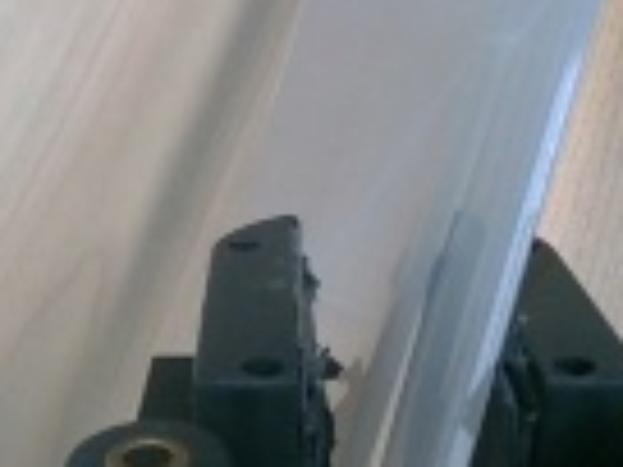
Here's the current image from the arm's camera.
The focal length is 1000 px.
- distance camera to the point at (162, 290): 175 mm
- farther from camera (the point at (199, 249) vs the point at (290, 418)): the point at (199, 249)
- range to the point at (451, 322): 89 mm
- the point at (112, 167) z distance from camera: 181 mm
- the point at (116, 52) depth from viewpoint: 189 mm
